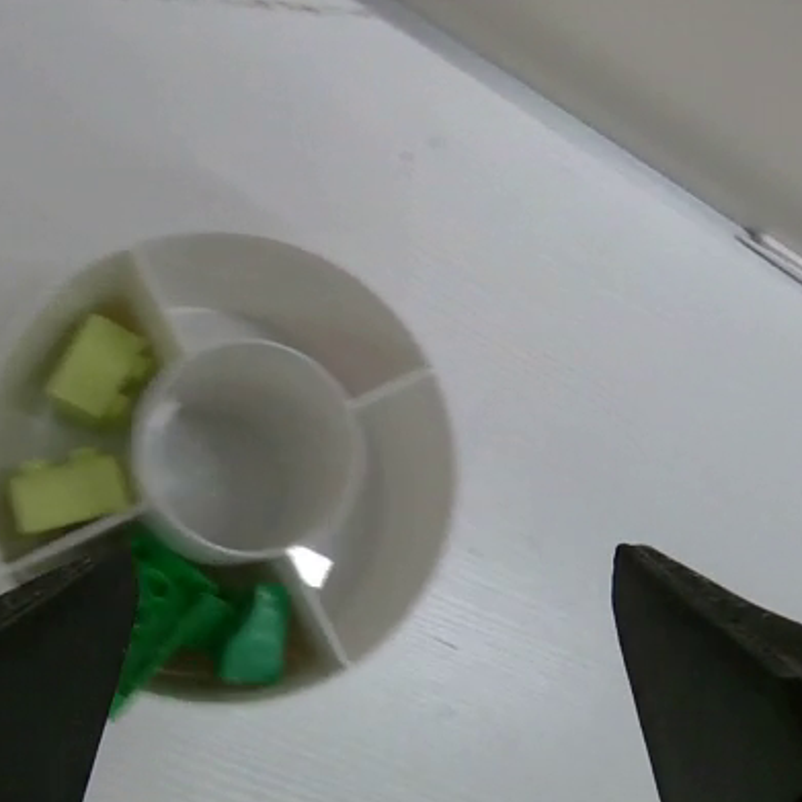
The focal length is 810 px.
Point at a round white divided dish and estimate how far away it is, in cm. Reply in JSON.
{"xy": [245, 454], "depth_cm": 28.5}
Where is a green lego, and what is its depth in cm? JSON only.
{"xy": [103, 362], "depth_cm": 26.7}
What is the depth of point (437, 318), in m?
0.385
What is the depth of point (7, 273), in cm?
31.7
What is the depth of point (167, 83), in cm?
35.2
